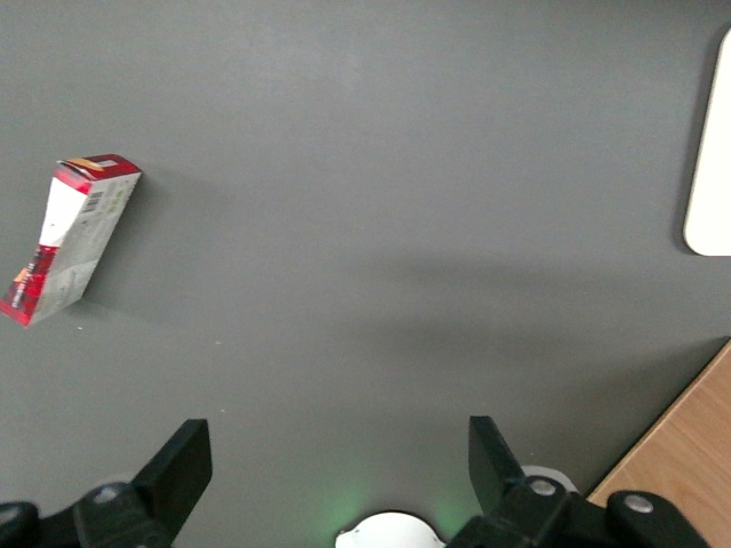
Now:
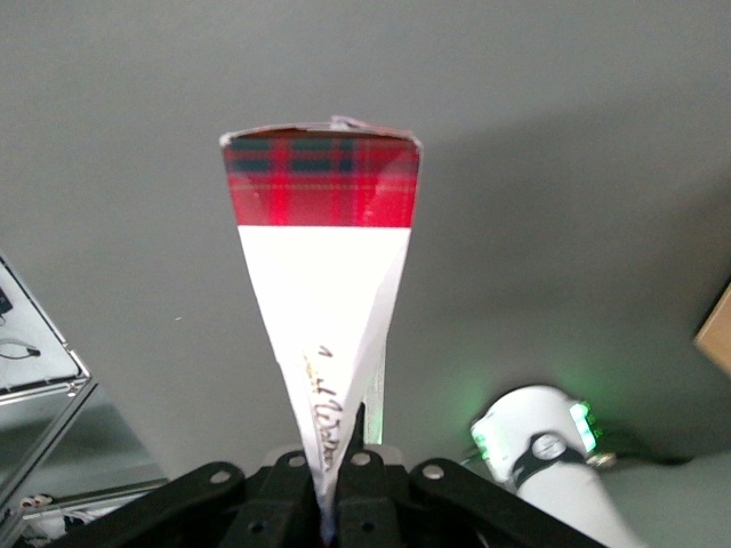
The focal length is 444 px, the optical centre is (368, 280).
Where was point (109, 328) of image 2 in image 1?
[5, 317]
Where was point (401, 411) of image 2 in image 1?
[272, 499]
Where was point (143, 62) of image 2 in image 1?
[140, 93]
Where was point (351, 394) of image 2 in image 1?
moved
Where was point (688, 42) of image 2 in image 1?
[609, 242]
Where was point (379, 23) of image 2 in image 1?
[357, 135]
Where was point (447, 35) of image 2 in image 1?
[411, 165]
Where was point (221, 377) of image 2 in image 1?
[100, 404]
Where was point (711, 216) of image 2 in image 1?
[606, 398]
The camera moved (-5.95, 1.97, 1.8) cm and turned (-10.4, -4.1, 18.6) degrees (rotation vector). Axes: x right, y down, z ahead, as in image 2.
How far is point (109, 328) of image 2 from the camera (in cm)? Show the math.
In image 1: (5, 317)
Lens distortion: small
With the camera's turn undone = (5, 317) rotated by (10.4, 4.1, -18.6) degrees = (77, 339)
Parallax in x = 77 − 109 = -32 px
Pixels from centre = 77 − 368 = -291 px
Depth = (focal length × move right − pixels from centre × move ahead) ÷ parallax = (444 × (-5.95) − (-291) × 1.8) ÷ (-32) = (-2641.8 − (-523.8)) ÷ (-32) = -2118 ÷ (-32) = 66.2 cm
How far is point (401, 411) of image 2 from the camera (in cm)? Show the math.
In image 1: (272, 499)
Lens distortion: small
With the camera's turn undone = (272, 499) rotated by (10.4, 4.1, -18.6) degrees = (366, 418)
Parallax in x = 366 − 401 = -35 px
Pixels from centre = 366 − 368 = -2 px
Depth = (focal length × move right − pixels from centre × move ahead) ÷ parallax = (444 × (-5.95) − (-2) × 1.8) ÷ (-35) = (-2641.8 − (-3.6)) ÷ (-35) = -2638.2 ÷ (-35) = 75.4 cm
